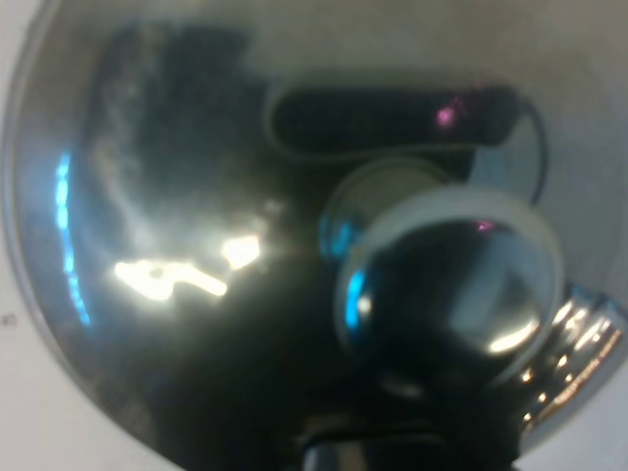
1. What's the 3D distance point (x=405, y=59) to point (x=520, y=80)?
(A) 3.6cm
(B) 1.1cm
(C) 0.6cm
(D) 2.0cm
(A)
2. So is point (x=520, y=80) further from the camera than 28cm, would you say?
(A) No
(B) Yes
(A)
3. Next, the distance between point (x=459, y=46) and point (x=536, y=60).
2.3cm
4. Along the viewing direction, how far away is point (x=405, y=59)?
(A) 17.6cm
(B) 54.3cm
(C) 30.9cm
(A)
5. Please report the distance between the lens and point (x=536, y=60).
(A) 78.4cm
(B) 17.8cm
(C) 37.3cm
(B)
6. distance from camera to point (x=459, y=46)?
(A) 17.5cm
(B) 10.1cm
(A)
